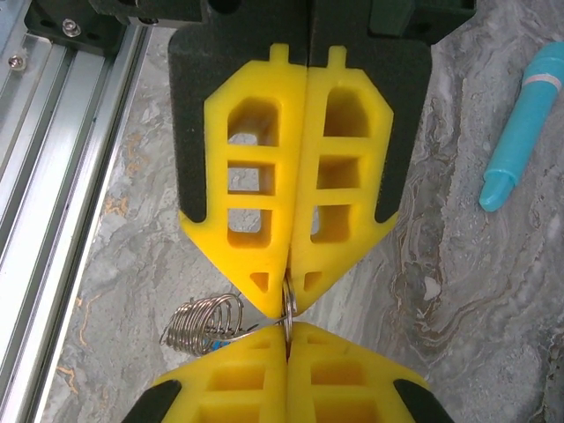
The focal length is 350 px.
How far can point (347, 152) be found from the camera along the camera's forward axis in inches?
3.00

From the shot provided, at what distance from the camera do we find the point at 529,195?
377mm

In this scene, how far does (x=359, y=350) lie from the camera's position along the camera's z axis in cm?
7.5

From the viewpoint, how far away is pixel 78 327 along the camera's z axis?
0.238 m

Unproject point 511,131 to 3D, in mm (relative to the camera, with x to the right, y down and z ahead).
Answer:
(242, -85, 362)

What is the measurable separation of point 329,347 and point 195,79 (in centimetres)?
6.3

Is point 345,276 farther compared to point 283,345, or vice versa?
point 345,276

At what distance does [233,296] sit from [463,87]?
1.135ft

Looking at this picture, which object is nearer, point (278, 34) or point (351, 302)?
point (278, 34)

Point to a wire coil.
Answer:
[203, 321]

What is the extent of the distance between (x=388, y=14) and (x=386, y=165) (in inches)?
1.21

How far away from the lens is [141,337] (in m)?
0.246

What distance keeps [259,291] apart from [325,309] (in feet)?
0.706

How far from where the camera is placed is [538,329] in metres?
0.336

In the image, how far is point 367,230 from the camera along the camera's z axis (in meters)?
0.084

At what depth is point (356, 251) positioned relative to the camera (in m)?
0.086

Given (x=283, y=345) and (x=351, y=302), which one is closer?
(x=283, y=345)

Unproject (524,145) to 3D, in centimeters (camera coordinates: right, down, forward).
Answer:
(24.9, -6.8, 35.1)
